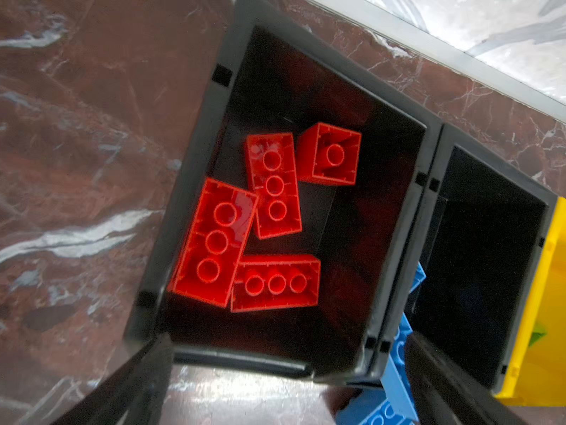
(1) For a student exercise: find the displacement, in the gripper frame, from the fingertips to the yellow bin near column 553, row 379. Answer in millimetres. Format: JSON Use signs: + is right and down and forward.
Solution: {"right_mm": 249, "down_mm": 145, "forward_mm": 70}
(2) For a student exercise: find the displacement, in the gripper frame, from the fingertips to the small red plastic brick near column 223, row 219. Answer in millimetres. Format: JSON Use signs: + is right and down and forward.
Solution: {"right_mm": -39, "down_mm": -21, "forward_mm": 61}
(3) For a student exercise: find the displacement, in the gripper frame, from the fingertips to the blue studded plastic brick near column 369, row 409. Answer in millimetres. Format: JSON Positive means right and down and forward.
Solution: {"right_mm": 71, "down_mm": 152, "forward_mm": 51}
